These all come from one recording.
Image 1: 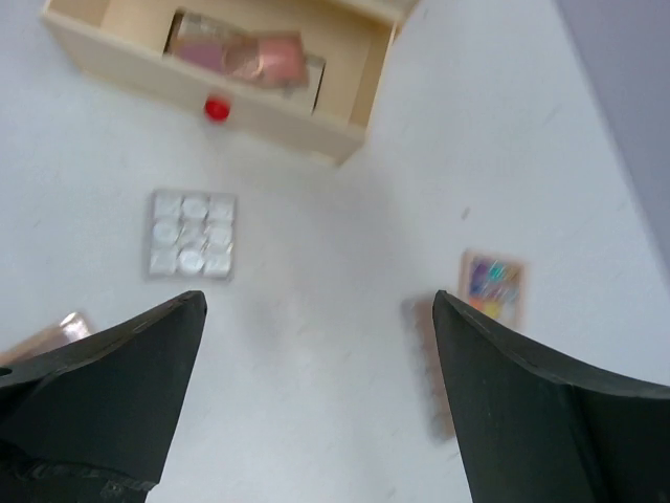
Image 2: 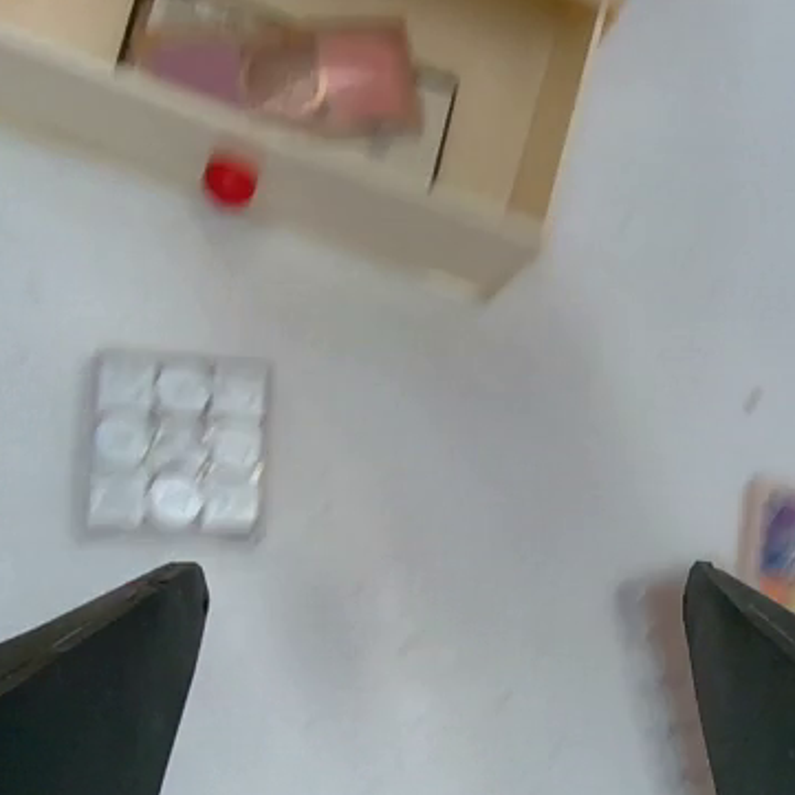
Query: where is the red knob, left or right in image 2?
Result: left
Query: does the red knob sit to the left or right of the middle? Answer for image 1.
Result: left
